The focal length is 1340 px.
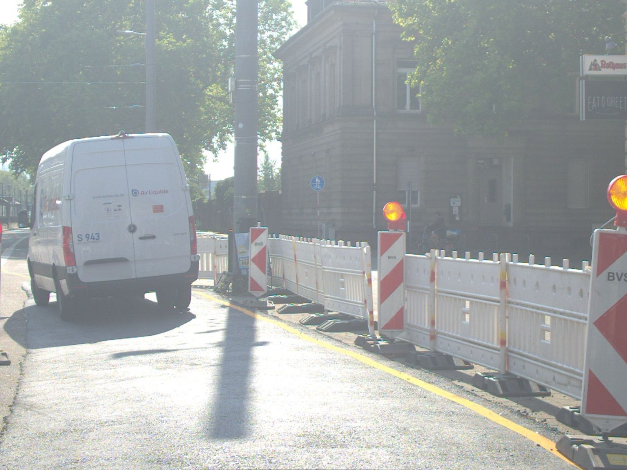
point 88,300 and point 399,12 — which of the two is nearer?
point 88,300

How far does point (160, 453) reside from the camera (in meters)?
8.11

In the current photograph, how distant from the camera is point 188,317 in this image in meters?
19.1

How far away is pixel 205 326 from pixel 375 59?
3804 cm

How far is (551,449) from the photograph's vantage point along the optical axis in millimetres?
7820

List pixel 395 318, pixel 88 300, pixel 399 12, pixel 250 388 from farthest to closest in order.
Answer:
1. pixel 399 12
2. pixel 88 300
3. pixel 395 318
4. pixel 250 388

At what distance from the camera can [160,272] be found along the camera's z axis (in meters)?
18.9

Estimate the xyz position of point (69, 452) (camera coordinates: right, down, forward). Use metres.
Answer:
(-1.52, 1.35, 8.37)

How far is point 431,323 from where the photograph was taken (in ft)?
45.0

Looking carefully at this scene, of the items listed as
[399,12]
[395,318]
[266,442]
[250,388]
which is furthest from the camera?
[399,12]

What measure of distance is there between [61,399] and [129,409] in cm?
147

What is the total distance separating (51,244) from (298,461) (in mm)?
15277

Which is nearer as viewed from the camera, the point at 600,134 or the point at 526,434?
the point at 526,434

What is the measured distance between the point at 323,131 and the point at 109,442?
52.4m

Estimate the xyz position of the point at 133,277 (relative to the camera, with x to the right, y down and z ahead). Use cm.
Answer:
(-252, 60, 1880)

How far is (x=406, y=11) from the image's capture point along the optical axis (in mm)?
49736

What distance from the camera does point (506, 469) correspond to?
7.35 metres

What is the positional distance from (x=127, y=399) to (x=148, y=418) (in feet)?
4.38

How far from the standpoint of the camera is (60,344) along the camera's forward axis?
16416 millimetres

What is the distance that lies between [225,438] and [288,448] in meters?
0.50

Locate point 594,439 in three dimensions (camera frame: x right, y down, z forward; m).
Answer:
(1.56, 1.13, 7.49)

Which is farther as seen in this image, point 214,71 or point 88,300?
point 214,71

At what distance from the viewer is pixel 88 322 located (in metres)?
19.6
